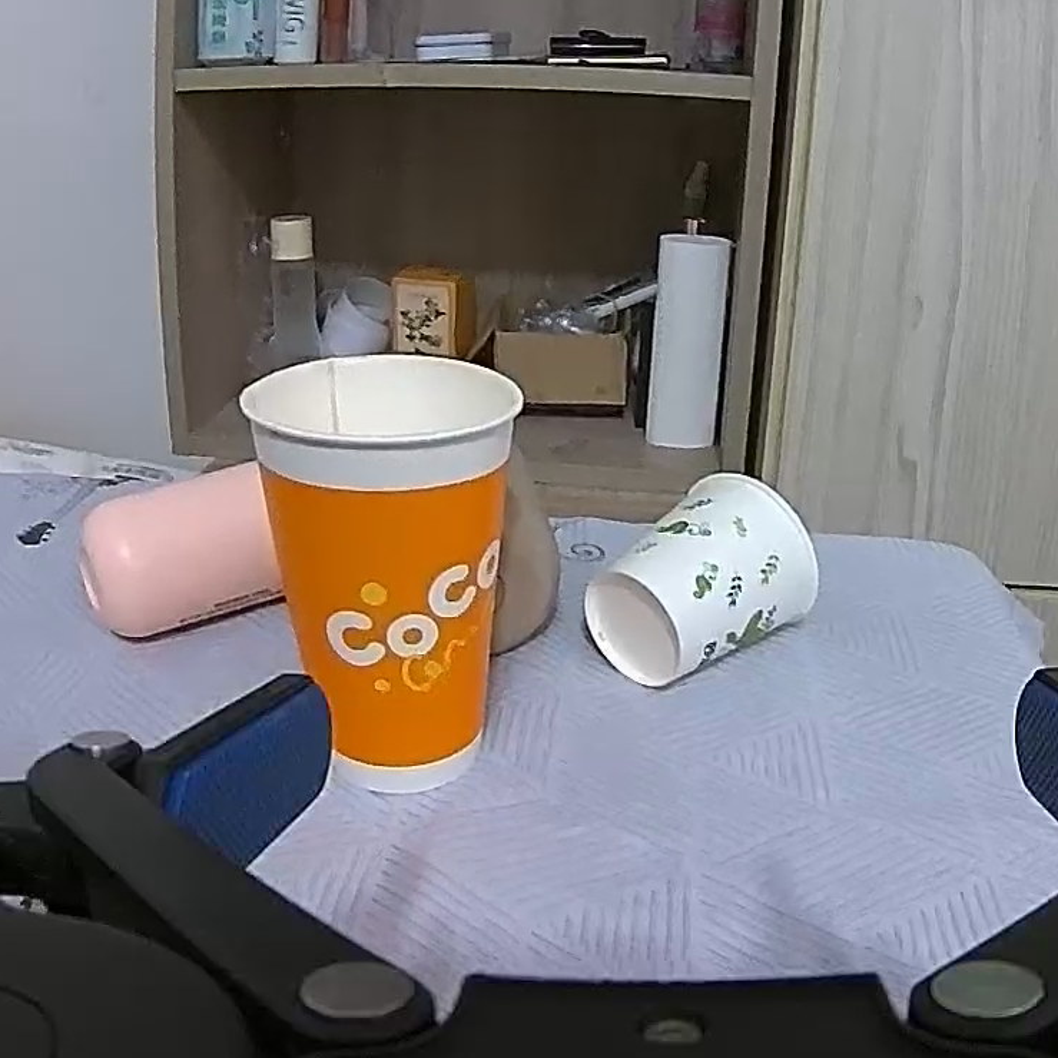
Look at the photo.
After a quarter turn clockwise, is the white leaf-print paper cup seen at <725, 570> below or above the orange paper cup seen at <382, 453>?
below

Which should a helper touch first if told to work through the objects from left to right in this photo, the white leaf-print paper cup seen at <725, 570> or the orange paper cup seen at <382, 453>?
the orange paper cup

